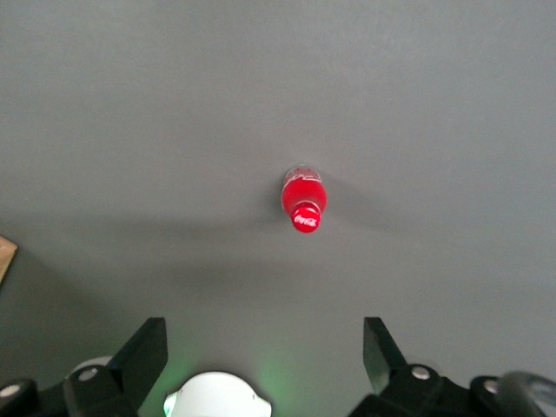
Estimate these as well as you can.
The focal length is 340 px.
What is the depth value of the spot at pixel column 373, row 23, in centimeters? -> 43.0 cm
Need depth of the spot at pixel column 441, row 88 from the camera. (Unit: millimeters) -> 451 mm
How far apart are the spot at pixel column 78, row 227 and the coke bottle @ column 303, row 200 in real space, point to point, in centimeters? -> 37.9 cm
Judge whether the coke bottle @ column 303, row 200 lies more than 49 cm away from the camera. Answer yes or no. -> No
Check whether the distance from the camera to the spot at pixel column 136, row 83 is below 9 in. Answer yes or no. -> No
